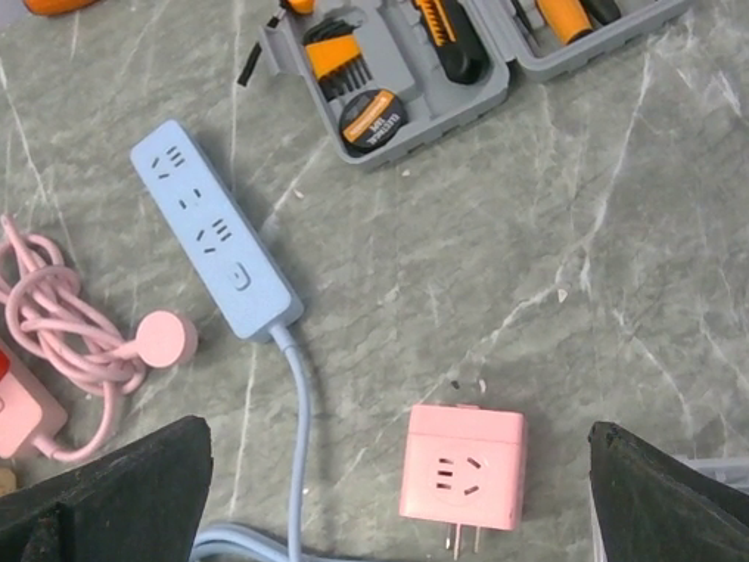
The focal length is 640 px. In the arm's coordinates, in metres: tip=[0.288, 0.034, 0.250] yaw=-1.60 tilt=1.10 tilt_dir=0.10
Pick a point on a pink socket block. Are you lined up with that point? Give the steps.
Pink socket block: pixel (468, 441)
Going straight down, the gripper lands at: (500, 463)
Gap right in the image ≈ -0.016 m
Gap up in the image ≈ 0.011 m
Image right, in the arm's axes = (cos(yaw), sin(yaw)) = (cos(-1.60), sin(-1.60)) = (-0.029, -1.000)
Image up, in the arm's axes = (-sin(yaw), cos(yaw)) = (1.000, -0.029)
Move = gap right × image right + gap up × image up = -0.016 × (-0.029, -1.000) + 0.011 × (1.000, -0.029) = (0.011, 0.016) m
Goal = tip + move = (0.288, 0.034) + (0.011, 0.016) = (0.299, 0.050) m
Distance to move = √(0.011² + 0.016²) = 0.019 m
Lined up (within 0.02 m)? 0.019 < 0.02, so yes
